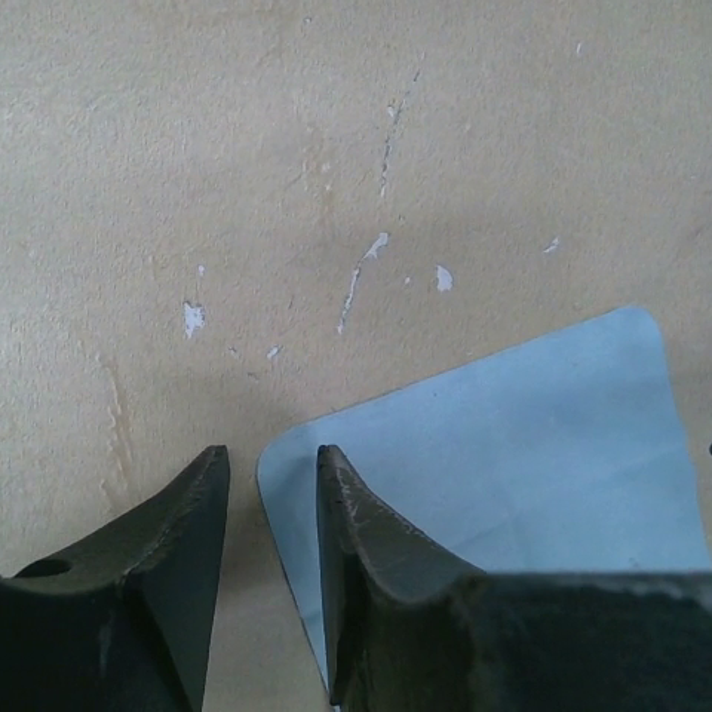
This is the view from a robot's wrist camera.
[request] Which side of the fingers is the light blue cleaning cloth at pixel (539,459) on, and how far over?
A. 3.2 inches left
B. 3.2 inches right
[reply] B
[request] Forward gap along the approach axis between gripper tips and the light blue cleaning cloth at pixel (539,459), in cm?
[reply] 1.4 centimetres
